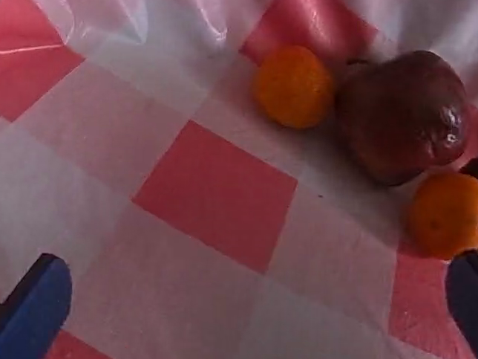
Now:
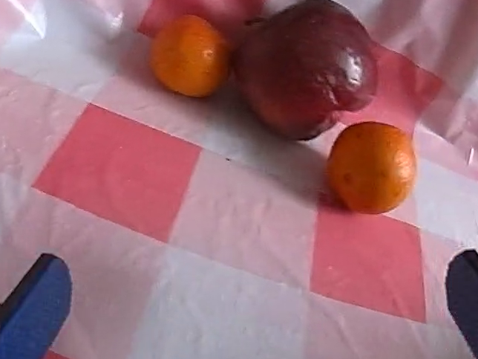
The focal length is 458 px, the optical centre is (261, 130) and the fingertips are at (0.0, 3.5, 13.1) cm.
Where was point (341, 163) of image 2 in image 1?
[426, 210]
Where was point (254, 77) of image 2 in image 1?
[359, 120]
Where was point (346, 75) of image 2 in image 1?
[446, 132]
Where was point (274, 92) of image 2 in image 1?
[376, 138]
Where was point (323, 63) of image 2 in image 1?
[429, 118]
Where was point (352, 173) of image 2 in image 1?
[438, 220]
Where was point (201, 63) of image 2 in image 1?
[309, 98]
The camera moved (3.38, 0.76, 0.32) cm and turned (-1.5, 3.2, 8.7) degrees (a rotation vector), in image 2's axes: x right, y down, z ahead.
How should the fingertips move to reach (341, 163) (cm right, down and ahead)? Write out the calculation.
Match in image 1: (426, 210)
Lens distortion: too large to triangulate
Depth ≈ 19.8 cm
Right of the camera = (x − centre x) × depth ÷ focal length = (341 − 261) × 19.8 ÷ 458 = 3.5 cm
Down from the camera = (y − centre y) × depth ÷ focal length = (163 − 130) × 19.8 ÷ 458 = 1.4 cm
From the fingertips = (right, down, depth) − fingertips = (3.5, 1.4, 19.8) − (0.0, 3.5, 13.1) = (3.5, -2.1, 6.7) cm
Between the fingers? no
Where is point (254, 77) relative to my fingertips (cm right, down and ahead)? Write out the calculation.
Match in image 1: (359, 120)
Lens distortion: small
Corrected for the turn = (359, 120) rotated by (1.5, -3.2, -8.7) degrees = (329, 96)
Shift in x = 329 − 254 = 75 px
Pixels from centre = 329 − 261 = 68 px
Depth = (focal length × move right − pixels from centre × move ahead) ÷ shift = (458 × 3.38 − 68 × 0.32) ÷ 75 = (1548.04 − 21.76) ÷ 75 = 1526.28 ÷ 75 = 20.4 cm
Right of the camera = (x − centre x) × depth ÷ focal length = (254 − 261) × 20.4 ÷ 458 = -0.3 cm
Down from the camera = (y − centre y) × depth ÷ focal length = (77 − 130) × 20.4 ÷ 458 = -2.4 cm
From the fingertips = (right, down, depth) − fingertips = (-0.3, -2.4, 20.4) − (0.0, 3.5, 13.1) = (-0.3, -5.9, 7.3) cm
Between the fingers? no
